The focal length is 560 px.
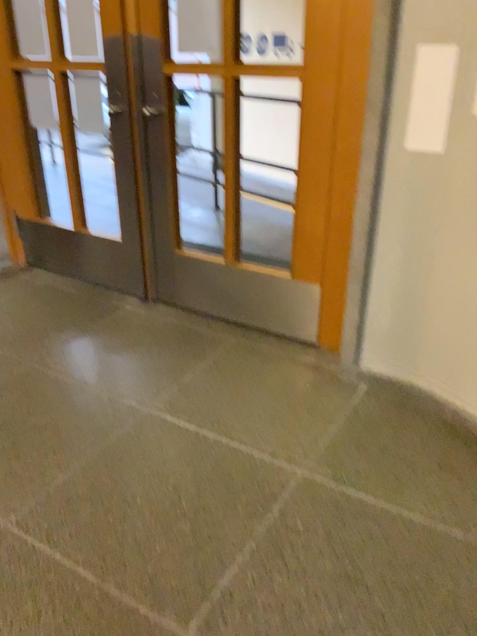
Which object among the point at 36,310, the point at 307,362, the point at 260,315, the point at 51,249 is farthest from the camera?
the point at 51,249

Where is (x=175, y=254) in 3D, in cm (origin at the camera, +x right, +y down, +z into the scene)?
(-33, -33, 295)

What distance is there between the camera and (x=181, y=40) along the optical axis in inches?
98.5

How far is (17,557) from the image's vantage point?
1616mm

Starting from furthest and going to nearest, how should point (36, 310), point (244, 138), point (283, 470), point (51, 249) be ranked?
point (244, 138), point (51, 249), point (36, 310), point (283, 470)

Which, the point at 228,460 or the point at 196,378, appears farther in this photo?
the point at 196,378

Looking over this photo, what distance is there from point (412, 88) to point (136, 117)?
139 centimetres

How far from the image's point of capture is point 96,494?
1827 millimetres

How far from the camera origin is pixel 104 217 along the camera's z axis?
4331mm

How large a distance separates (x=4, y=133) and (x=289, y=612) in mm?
2972

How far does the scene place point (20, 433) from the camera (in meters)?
2.10

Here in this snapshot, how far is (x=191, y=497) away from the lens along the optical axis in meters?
1.82

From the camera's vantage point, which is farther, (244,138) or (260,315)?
(244,138)

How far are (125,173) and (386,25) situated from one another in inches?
59.5

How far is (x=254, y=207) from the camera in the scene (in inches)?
164

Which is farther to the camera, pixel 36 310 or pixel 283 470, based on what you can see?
pixel 36 310

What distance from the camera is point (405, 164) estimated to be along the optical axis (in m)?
2.00

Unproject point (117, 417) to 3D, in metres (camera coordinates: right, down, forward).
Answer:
(-0.47, 0.39, 2.18)

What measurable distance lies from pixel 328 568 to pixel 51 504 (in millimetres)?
877

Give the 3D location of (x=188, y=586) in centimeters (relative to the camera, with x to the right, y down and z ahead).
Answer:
(-13, 73, 153)

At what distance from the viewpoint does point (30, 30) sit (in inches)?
113

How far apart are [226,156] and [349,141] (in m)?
0.59

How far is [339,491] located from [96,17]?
2343 mm
